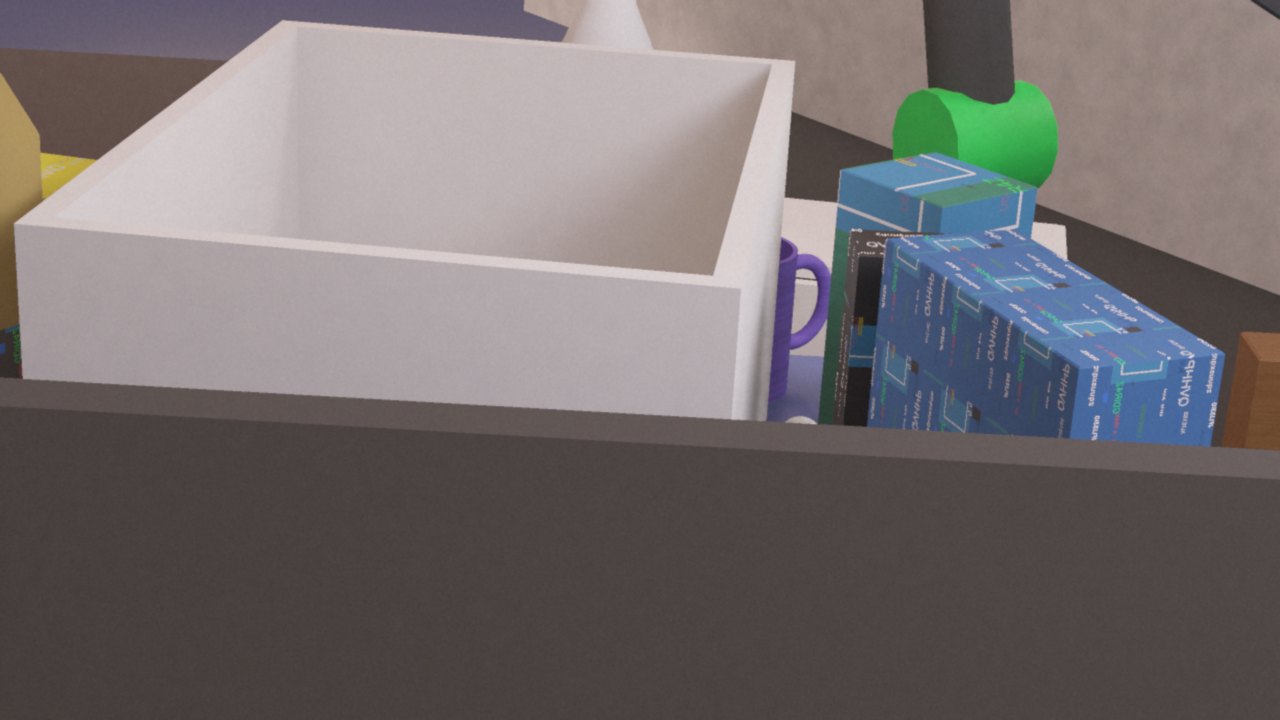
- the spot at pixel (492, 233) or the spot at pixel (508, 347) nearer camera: spot at pixel (508, 347)
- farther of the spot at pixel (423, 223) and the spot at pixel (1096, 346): spot at pixel (423, 223)
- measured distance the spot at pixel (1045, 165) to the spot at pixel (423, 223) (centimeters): 38
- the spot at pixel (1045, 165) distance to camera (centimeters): 129
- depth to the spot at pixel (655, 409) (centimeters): 87
